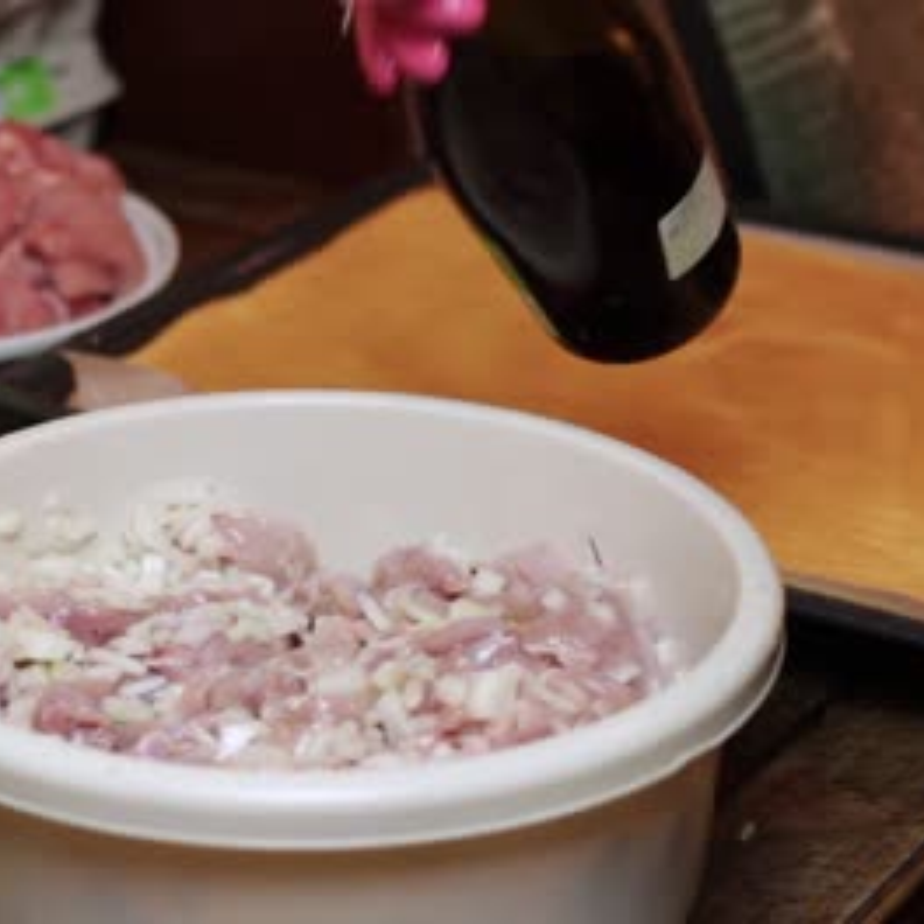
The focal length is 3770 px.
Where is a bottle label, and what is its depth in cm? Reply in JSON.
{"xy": [694, 222], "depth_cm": 115.7}
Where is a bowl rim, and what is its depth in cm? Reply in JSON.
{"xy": [306, 796], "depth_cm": 100.4}
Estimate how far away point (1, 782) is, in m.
1.023
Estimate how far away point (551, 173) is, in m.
1.147
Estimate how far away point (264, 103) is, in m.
1.795
